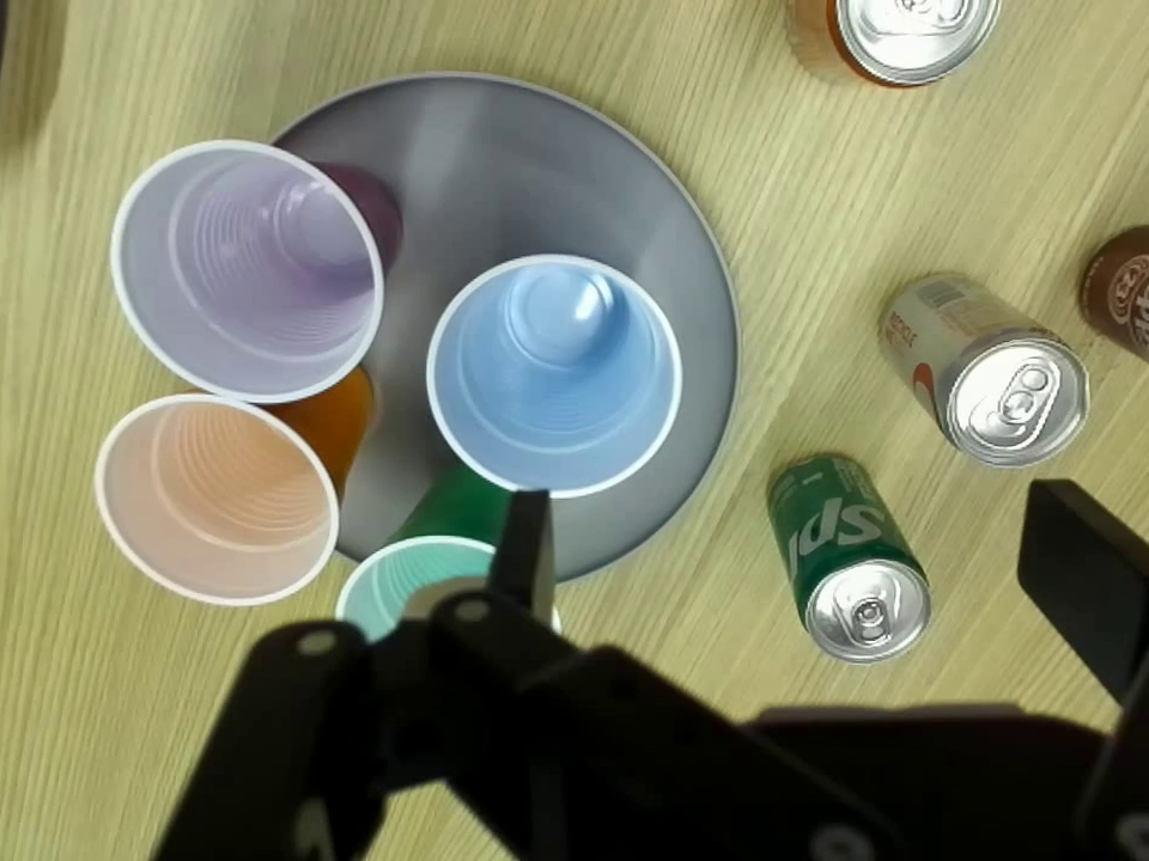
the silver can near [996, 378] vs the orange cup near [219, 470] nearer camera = the silver can
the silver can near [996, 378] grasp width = 2 inches
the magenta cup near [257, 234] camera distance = 15 inches
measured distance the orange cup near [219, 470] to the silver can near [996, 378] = 13 inches
